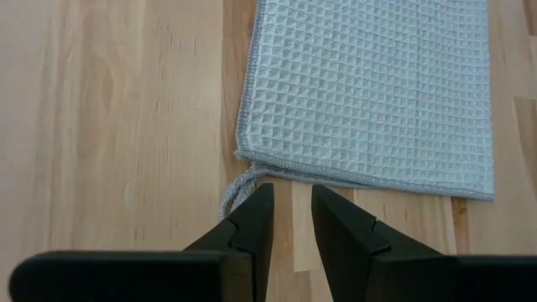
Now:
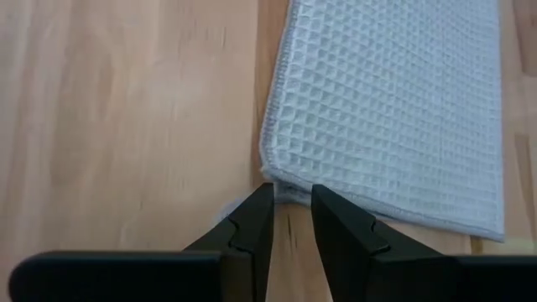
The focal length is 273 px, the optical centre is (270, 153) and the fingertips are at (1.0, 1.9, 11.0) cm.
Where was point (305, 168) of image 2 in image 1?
[276, 148]
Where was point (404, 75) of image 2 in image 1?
[373, 58]
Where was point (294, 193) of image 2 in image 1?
[269, 168]
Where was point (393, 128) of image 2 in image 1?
[363, 107]
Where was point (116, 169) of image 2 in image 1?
[118, 150]
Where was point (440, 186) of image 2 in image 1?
[418, 154]
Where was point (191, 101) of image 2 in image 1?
[171, 98]
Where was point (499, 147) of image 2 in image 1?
[488, 111]
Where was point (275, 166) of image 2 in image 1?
[248, 148]
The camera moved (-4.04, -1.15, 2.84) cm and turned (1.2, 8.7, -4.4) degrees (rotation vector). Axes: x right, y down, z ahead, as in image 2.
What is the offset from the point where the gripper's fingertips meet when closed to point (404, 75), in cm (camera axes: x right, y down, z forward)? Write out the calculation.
Match in image 1: (373, 58)
Lens distortion: small
Corrected for the turn = (373, 58) rotated by (-1.2, -8.7, 4.4) degrees = (334, 75)
Disparity in x = 334 - 404 = -70 px
Pixels from centre = 334 - 270 = 64 px
Depth = (focal length × move right - pixels from centre × move ahead) / disparity = (273 × (-4.04) - 64 × 2.84) / (-70) = (-1102.92 - 181.76) / (-70) = -1284.68 / (-70) = 18.4 cm
Right of the camera = (x - centre x) × depth / focal length = (404 - 270) × 18.4 / 273 = 9.0 cm
Down from the camera = (y - centre y) × depth / focal length = (75 - 153) × 18.4 / 273 = -5.3 cm
Offset = (right, down, depth) - fingertips = (9.0, -5.3, 18.4) - (1.0, 1.9, 11.0) = (8.0, -7.2, 7.4) cm
Between the fingers? no
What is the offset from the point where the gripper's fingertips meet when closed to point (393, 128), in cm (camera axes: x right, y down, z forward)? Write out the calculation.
Match in image 1: (363, 107)
Lens distortion: small
Corrected for the turn = (363, 107) rotated by (-1.2, -8.7, 4.4) degrees = (321, 120)
Disparity in x = 321 - 393 = -72 px
Pixels from centre = 321 - 270 = 51 px
Depth = (focal length × move right - pixels from centre × move ahead) / disparity = (273 × (-4.04) - 51 × 2.84) / (-72) = (-1102.92 - 144.84) / (-72) = -1247.76 / (-72) = 17.3 cm
Right of the camera = (x - centre x) × depth / focal length = (393 - 270) × 17.3 / 273 = 7.8 cm
Down from the camera = (y - centre y) × depth / focal length = (128 - 153) × 17.3 / 273 = -1.6 cm
Offset = (right, down, depth) - fingertips = (7.8, -1.6, 17.3) - (1.0, 1.9, 11.0) = (6.8, -3.5, 6.3) cm
Between the fingers? no
